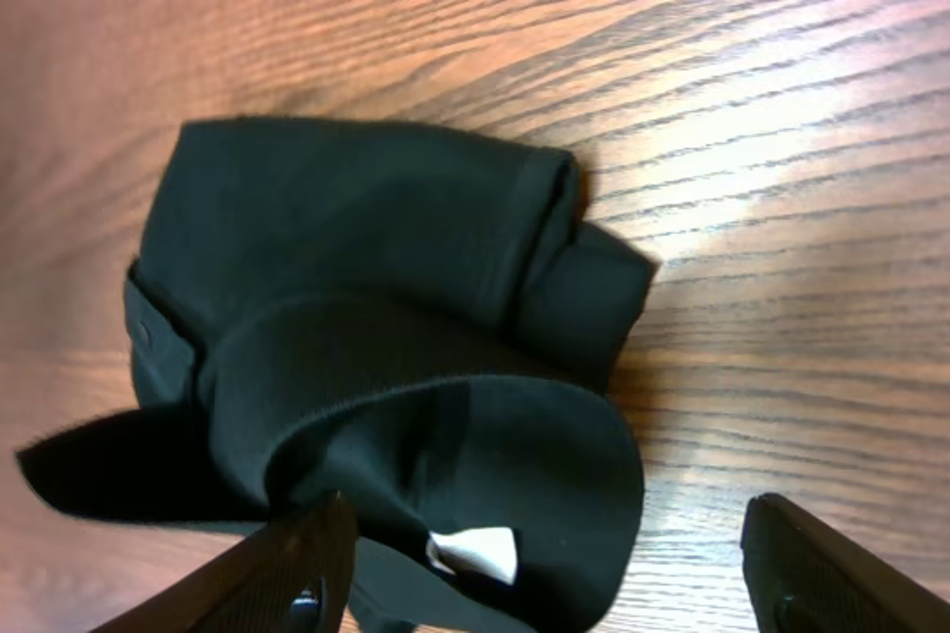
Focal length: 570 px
Please report the distance between the lens and the black fabric garment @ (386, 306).
=> 18.8 centimeters
Move the end effector until it points at the small white tag — how far in each direction, sideways and vertical?
=> left by 2.4 centimeters; down by 7.7 centimeters
If I wanted my jaws lined up with the black fabric garment, how far would I slide sideways?
=> left by 5.4 centimeters
After a 5 centimeters push forward along its pointing axis, is the end effector still shy of the small white tag?
=> yes
